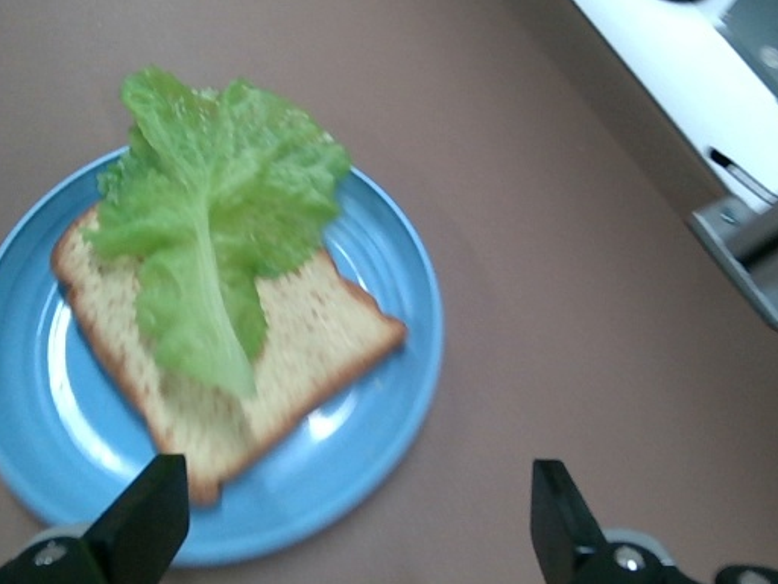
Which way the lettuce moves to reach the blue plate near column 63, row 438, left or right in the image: left.
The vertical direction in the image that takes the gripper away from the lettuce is down.
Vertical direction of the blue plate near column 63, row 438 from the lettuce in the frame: down
